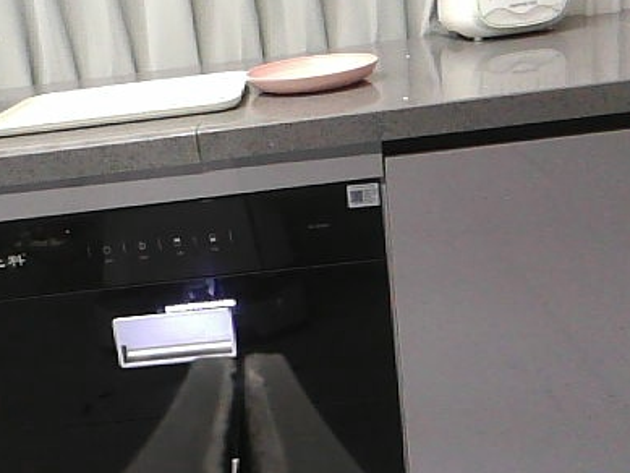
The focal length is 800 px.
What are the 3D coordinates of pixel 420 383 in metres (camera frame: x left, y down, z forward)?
(-0.143, 0.202, 1.132)

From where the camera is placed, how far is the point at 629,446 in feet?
3.873

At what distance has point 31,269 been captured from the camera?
104.9cm

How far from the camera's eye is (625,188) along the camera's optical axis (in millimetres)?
1040

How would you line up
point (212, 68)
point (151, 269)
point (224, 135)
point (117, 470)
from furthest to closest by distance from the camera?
point (212, 68), point (117, 470), point (151, 269), point (224, 135)

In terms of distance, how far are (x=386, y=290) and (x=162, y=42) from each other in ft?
2.535

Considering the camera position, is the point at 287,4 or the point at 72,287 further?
the point at 287,4

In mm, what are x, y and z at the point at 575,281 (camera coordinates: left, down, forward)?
(-335, 57, 1084)

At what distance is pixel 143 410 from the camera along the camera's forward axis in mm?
1132

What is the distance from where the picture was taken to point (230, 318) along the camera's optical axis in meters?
1.087

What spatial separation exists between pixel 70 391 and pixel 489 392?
58.3 centimetres

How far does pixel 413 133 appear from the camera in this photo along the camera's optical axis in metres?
0.993

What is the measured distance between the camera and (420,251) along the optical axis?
1.061 meters

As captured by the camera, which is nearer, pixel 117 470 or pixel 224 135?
pixel 224 135

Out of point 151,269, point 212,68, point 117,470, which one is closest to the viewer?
point 151,269

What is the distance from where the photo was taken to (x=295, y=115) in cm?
101.0

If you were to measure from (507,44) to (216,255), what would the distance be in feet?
2.042

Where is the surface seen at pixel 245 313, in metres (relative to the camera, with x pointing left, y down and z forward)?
(0.095, 0.105, 1.085)

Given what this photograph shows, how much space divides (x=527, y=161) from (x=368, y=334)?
1.004 feet

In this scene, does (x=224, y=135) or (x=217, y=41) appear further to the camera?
(x=217, y=41)

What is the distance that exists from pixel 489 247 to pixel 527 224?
54mm

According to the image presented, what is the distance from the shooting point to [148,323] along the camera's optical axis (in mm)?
1084

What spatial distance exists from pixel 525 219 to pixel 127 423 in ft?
2.015
